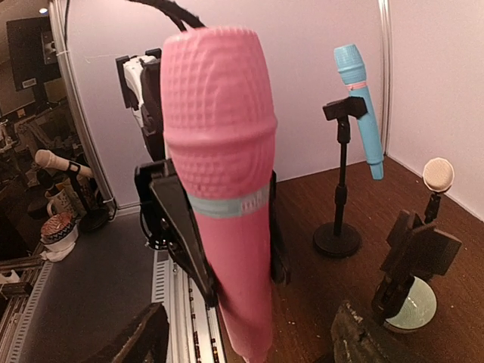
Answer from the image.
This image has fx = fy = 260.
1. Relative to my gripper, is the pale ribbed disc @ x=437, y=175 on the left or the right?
right
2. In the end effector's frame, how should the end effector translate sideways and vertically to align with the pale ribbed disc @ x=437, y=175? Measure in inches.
right 10.4 in / down 0.9 in
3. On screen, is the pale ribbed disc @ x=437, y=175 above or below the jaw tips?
above
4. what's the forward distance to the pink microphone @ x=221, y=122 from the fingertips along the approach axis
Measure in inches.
0.8 in
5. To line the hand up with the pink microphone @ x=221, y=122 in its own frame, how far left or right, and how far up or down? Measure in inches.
left 0.4 in / up 2.8 in
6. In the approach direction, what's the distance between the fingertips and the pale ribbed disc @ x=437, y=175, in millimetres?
204 mm
